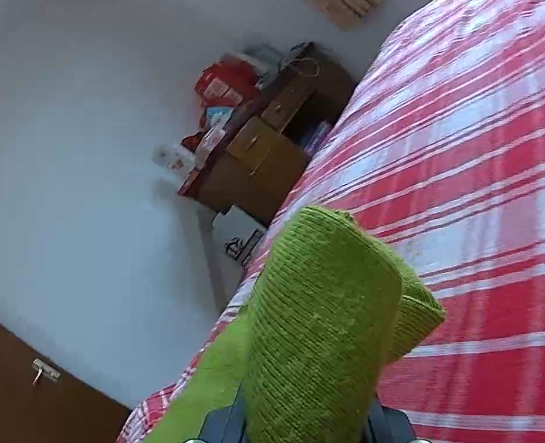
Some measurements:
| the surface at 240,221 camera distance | 1.9 m. |
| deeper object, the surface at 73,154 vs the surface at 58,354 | The surface at 73,154. |
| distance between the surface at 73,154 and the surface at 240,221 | 1.0 m. |
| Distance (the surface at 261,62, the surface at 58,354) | 2.0 m. |
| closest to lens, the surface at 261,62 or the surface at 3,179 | The surface at 3,179. |
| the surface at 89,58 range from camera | 1.9 m. |
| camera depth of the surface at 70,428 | 1.3 m. |
